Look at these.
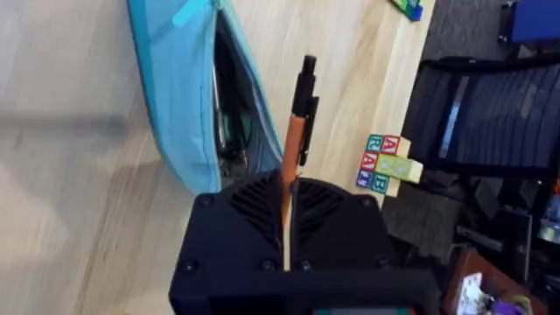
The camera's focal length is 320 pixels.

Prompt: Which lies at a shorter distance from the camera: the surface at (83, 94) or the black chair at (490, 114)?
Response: The surface at (83, 94).

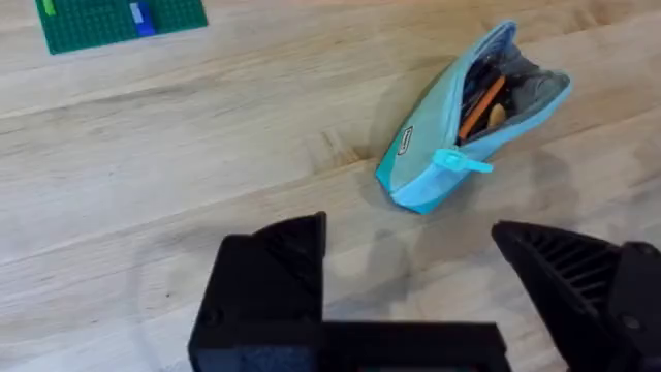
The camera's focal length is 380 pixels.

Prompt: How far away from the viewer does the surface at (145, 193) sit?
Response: Around 1.3 ft.

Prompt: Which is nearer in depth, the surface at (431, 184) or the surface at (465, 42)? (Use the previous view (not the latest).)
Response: The surface at (431, 184).

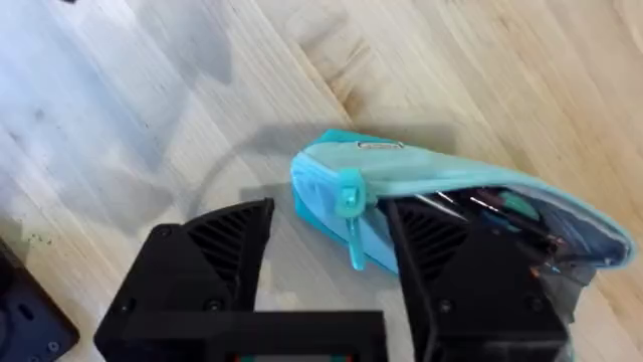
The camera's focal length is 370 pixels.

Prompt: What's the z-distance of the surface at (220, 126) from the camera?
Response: Around 1.0 ft.

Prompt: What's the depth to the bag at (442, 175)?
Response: Around 0.7 ft.

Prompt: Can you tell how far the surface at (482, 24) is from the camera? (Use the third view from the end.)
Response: Around 8.2 ft.

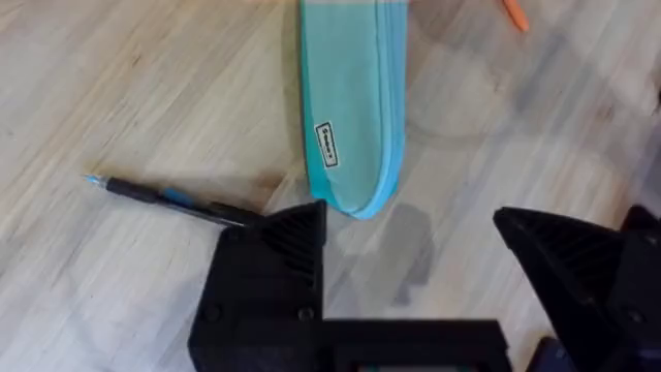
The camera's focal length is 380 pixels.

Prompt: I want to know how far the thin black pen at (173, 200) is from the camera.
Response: Around 0.9 ft.

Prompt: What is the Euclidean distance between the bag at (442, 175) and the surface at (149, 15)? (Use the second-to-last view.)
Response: Around 0.8 ft.

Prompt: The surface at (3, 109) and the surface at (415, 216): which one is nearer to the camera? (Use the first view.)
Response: The surface at (3, 109).

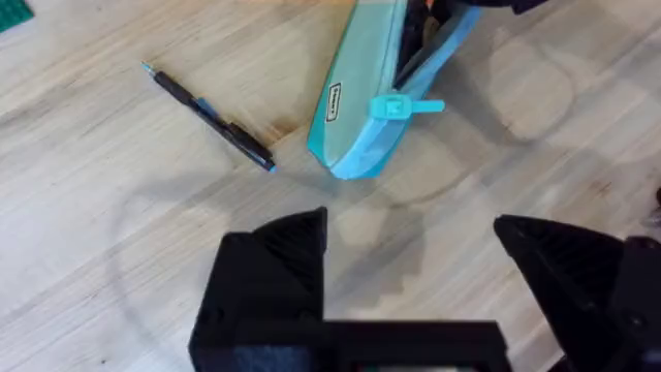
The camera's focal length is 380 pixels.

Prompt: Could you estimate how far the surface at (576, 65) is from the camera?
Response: Around 1.4 ft.

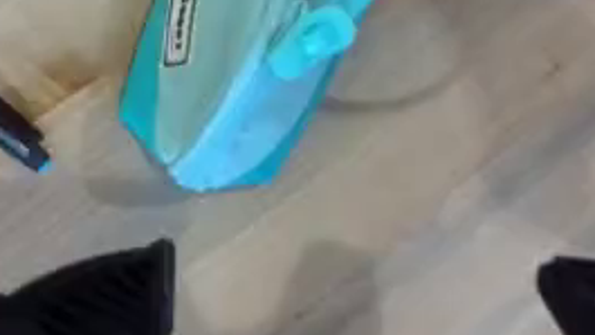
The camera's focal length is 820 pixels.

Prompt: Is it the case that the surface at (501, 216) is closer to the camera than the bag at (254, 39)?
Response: No.

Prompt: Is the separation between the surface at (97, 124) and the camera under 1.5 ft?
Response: Yes.

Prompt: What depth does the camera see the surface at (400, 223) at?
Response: Around 1.3 ft.

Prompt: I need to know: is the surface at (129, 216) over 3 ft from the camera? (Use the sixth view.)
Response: No.

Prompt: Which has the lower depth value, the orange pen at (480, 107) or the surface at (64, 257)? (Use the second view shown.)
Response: The surface at (64, 257).

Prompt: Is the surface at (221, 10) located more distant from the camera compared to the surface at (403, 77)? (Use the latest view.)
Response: No.

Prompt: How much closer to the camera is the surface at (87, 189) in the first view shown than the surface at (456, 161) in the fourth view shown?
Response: 0.2 ft.

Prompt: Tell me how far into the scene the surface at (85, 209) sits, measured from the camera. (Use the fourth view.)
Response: Around 0.9 ft.

